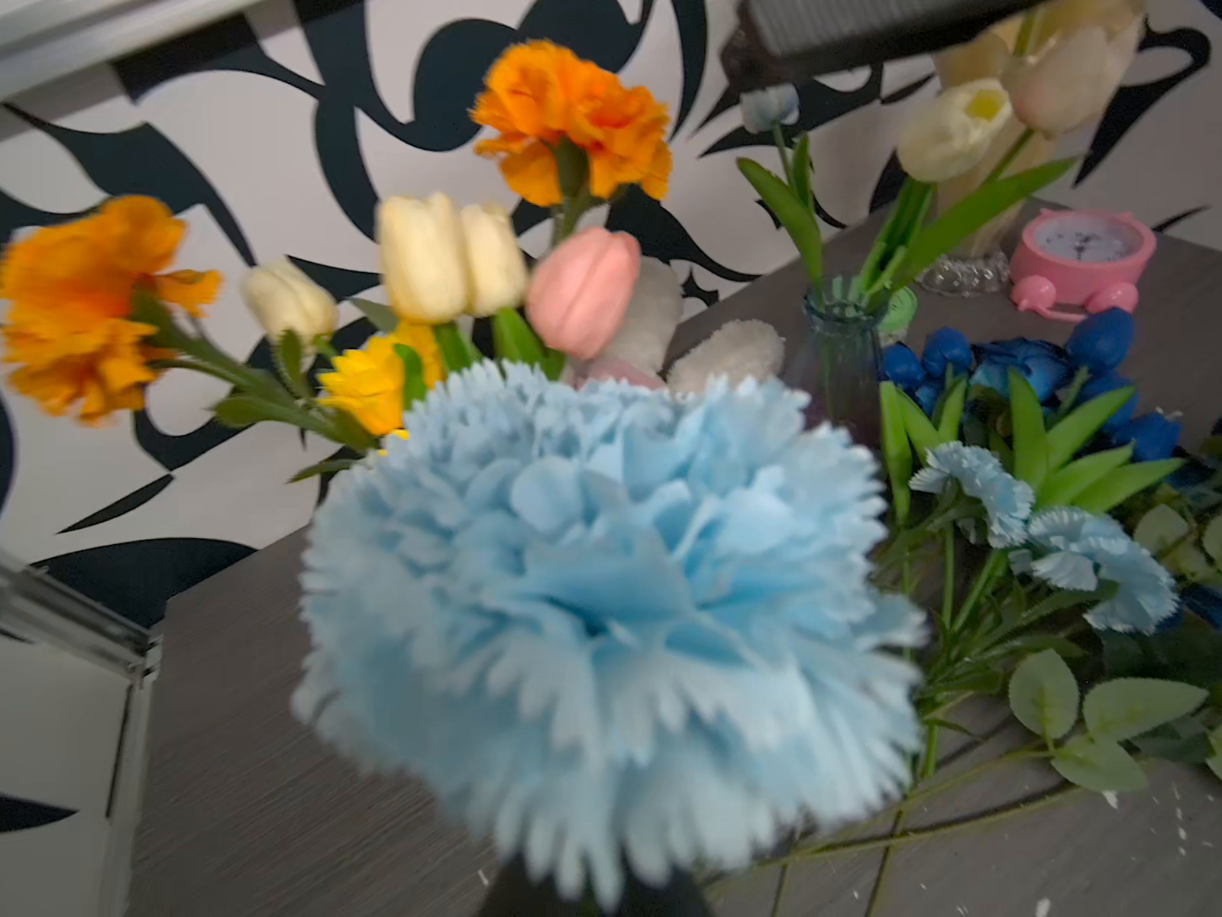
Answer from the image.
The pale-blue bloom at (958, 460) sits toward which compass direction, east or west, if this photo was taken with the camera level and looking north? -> east
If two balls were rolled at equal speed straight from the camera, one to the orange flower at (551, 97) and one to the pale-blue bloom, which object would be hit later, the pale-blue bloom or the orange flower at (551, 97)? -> the pale-blue bloom
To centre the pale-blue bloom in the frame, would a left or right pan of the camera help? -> right
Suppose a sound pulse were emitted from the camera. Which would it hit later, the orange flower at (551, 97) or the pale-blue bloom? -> the pale-blue bloom
